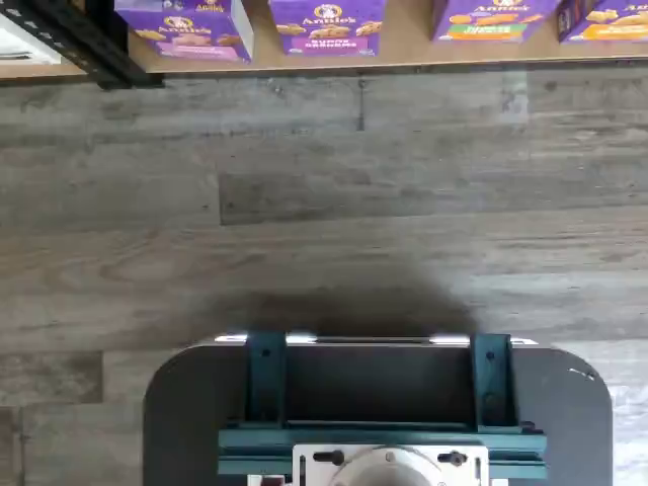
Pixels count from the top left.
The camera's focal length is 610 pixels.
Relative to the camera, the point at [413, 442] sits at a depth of 23 in.
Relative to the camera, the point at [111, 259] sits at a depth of 39 in.
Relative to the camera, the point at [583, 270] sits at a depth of 38 in.
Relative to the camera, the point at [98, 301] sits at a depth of 39 in.
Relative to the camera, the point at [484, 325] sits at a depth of 39 in.
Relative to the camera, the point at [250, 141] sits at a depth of 39 in.
